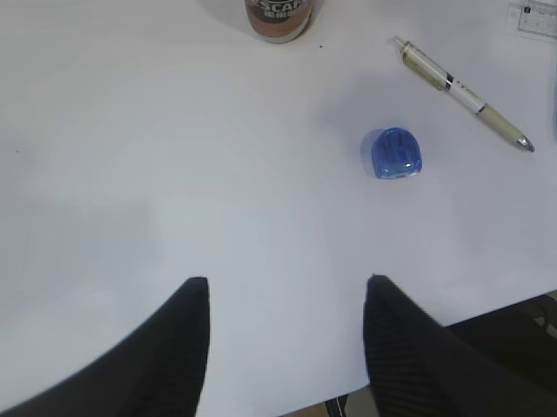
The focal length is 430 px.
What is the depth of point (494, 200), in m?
0.356
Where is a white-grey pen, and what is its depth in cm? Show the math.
Location: (414, 58)
Endpoints: (397, 45), (532, 151)
Size in the image = √((532 − 397)² + (151 − 45)²) = 172 px
Real size ≈ 14.3 cm
Depth = focal length × real size ÷ size in the image = 430 × 14.3 ÷ 172 = 35.8 cm
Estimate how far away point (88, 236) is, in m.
0.364
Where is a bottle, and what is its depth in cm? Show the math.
Location: (279, 21)
Endpoints: (250, 21), (309, 21)
Size in the image = 309 − 250 = 59 px
Real size ≈ 4.9 cm
Depth = focal length × real size ÷ size in the image = 430 × 4.9 ÷ 59 = 35.7 cm
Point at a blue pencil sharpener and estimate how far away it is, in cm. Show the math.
Location: (395, 151)
Endpoints: (391, 129), (400, 177)
Size in the image = √((400 − 391)² + (177 − 129)²) = 49 px
Real size ≈ 4.0 cm
Depth = focal length × real size ÷ size in the image = 430 × 4.0 ÷ 49 = 35.1 cm
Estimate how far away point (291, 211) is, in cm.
36.1
